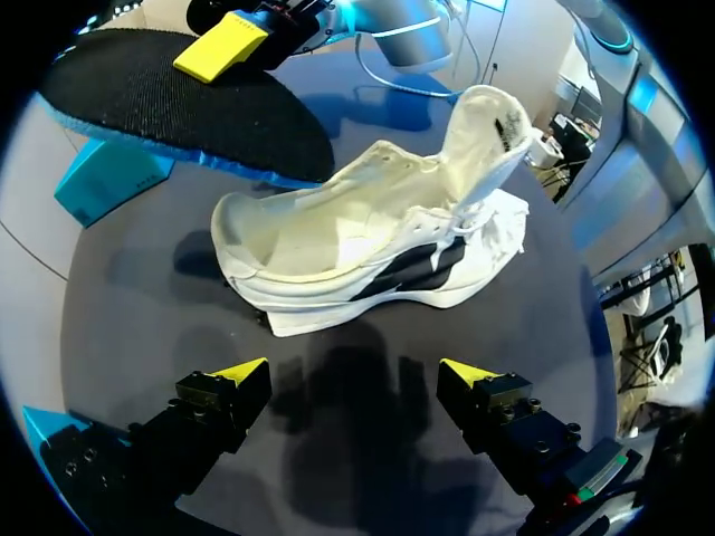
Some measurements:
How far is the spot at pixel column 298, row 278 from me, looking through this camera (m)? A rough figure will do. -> 0.13 m
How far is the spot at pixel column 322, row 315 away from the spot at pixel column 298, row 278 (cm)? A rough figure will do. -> 6 cm
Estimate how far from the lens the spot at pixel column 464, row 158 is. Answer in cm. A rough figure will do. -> 13 cm
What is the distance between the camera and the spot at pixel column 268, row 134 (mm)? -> 71 mm
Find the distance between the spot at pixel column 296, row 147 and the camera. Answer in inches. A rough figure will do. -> 3 in
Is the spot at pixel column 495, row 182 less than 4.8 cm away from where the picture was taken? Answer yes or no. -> no
